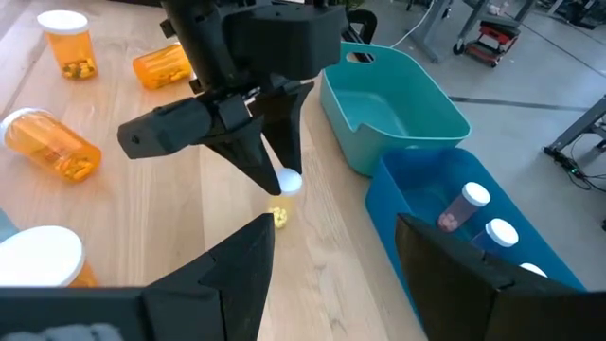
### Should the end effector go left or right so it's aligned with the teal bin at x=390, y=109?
right

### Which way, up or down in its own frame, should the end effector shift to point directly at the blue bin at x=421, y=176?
down

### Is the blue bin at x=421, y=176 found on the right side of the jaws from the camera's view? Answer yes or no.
Yes.

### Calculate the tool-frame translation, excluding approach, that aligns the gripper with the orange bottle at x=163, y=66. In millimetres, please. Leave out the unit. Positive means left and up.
[190, 46]

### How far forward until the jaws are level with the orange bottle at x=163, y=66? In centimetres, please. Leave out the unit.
31.2

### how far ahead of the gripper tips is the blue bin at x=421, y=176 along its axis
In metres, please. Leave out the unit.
0.242

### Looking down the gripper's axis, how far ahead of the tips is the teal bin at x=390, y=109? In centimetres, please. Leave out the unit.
39.2

